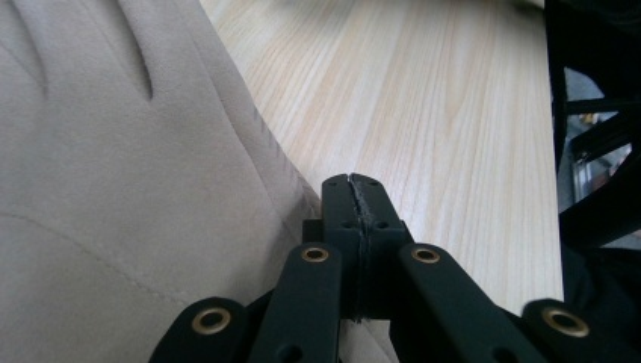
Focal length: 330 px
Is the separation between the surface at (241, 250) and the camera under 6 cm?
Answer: No
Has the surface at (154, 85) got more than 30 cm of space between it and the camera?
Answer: No
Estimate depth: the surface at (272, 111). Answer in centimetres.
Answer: 13.9 cm
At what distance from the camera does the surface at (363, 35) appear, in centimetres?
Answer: 17.7 cm
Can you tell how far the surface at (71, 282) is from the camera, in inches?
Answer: 3.6 in
